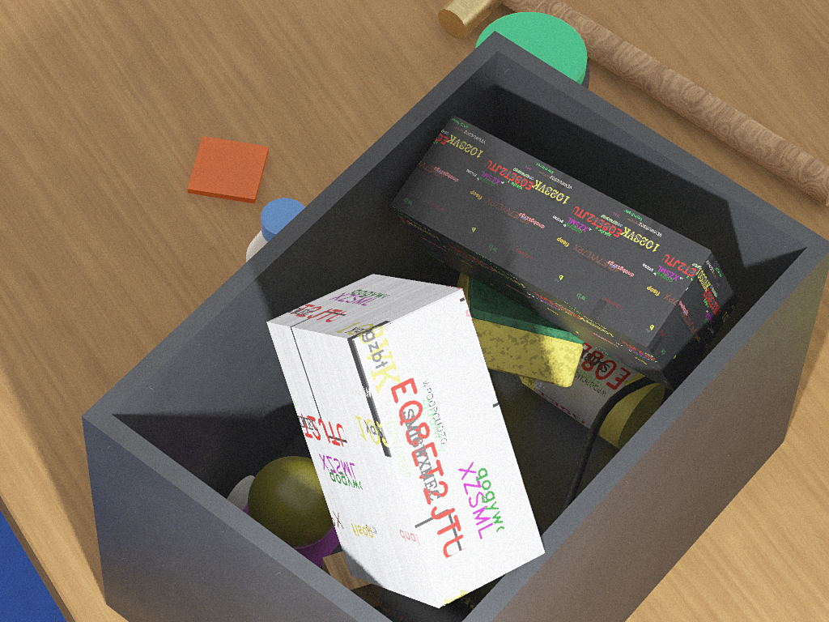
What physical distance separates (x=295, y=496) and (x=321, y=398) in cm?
15.4

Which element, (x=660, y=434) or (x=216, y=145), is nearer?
(x=660, y=434)

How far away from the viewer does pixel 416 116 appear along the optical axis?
1678 mm

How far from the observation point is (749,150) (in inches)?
76.03

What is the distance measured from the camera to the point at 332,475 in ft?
5.005

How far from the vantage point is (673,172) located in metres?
1.670

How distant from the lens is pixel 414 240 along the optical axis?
1772 millimetres

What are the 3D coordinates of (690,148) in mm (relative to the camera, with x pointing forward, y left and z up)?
(1951, -198, 116)

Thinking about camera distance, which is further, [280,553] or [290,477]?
[290,477]

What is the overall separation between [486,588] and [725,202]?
29.3 centimetres

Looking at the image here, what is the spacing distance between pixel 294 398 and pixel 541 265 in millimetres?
193

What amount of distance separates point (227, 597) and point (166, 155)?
455mm

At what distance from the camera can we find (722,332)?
1.751 m

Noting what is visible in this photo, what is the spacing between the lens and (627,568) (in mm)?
1658

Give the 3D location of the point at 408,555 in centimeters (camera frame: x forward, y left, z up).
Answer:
(147.9, 0.3, -13.3)

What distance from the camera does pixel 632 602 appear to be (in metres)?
1.717

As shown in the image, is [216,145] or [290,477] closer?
[290,477]
